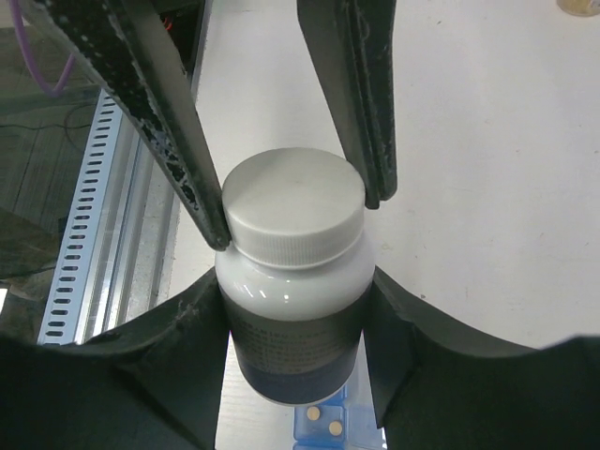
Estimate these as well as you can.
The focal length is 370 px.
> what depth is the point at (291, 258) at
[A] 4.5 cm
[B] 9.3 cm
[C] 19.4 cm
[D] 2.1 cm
[B]
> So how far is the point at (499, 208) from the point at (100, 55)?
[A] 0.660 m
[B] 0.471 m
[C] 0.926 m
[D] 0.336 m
[D]
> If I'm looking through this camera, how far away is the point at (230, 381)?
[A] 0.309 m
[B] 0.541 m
[A]
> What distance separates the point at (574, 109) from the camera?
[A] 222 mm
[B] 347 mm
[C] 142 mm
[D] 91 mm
[B]
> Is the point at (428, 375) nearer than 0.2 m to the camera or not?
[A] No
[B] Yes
[B]
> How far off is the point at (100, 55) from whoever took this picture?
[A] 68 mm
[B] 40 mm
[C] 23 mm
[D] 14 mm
[A]
